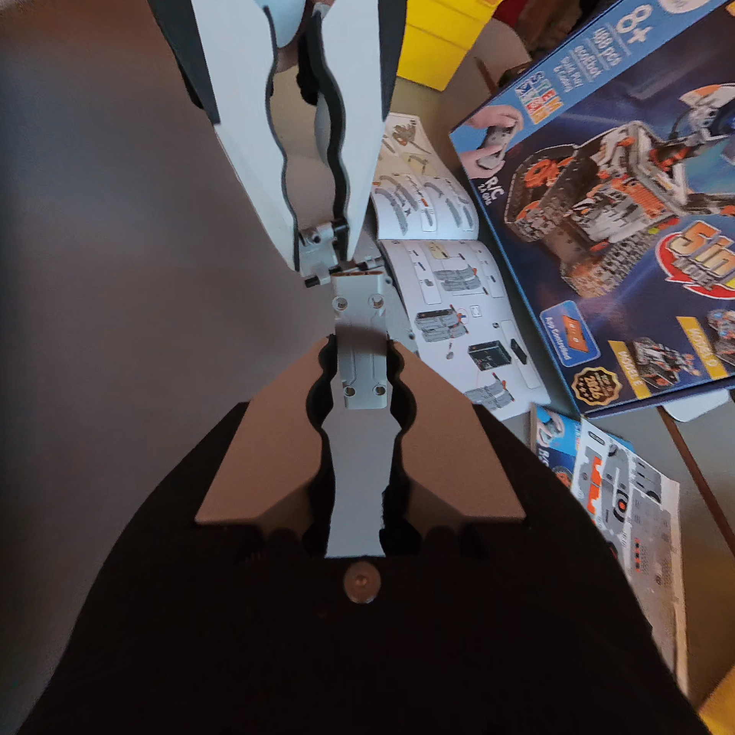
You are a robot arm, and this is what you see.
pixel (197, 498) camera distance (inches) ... 3
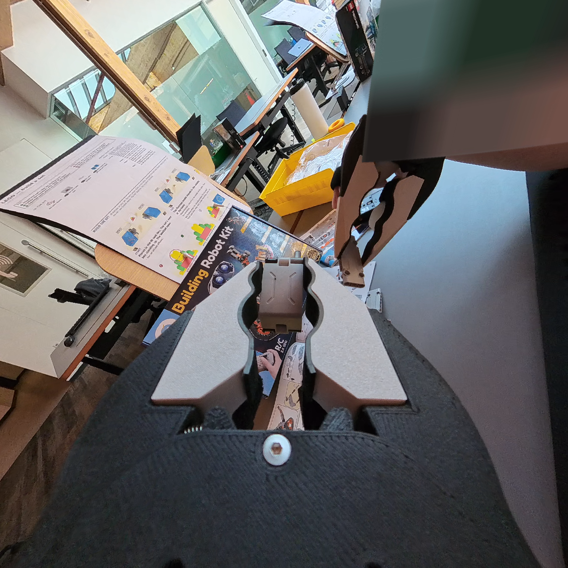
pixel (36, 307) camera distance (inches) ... 129
